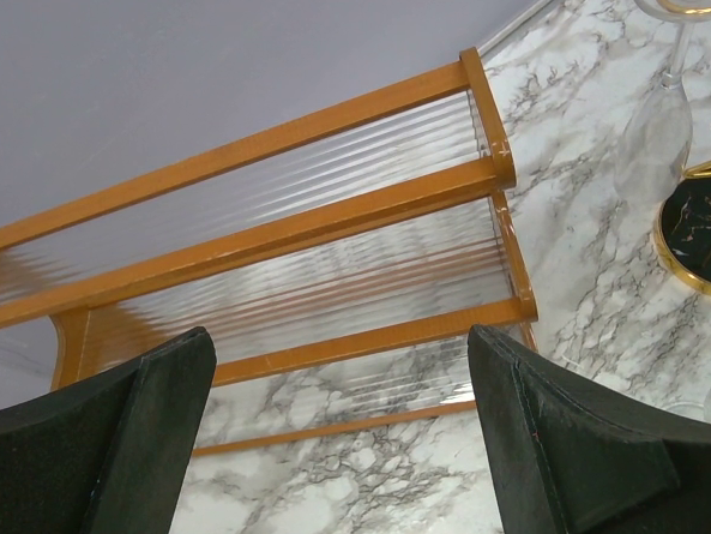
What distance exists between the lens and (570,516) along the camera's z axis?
78 millimetres

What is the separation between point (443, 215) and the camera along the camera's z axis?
61.9 centimetres

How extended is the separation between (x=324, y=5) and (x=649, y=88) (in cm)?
42.2

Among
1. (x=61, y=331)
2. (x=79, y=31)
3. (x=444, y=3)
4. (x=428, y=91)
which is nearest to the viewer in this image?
(x=428, y=91)

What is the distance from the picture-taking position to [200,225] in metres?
0.402

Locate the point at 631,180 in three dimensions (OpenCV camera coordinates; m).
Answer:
(0.262, -0.082, 0.441)

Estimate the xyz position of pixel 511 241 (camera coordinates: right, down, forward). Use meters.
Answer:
(0.127, -0.020, 0.381)

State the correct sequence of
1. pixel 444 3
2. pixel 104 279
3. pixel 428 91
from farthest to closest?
pixel 444 3
pixel 104 279
pixel 428 91

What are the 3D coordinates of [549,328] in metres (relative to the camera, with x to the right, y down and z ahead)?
(0.214, 0.067, 0.511)

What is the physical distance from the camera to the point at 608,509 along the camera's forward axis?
0.216 ft

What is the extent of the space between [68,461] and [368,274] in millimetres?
552

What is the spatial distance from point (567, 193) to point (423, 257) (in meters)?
0.192

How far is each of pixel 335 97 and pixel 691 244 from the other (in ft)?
1.538

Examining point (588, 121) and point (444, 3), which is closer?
point (588, 121)

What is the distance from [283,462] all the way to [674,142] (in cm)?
51.1

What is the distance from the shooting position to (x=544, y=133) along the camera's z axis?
62.0 cm

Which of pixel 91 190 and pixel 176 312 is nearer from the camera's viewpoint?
pixel 91 190

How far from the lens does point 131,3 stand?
0.459 m

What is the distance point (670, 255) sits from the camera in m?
0.479

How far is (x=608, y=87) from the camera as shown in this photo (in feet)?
2.021

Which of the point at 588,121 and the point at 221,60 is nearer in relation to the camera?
the point at 221,60

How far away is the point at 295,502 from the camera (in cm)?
52.6

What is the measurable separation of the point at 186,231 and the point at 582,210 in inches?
17.43
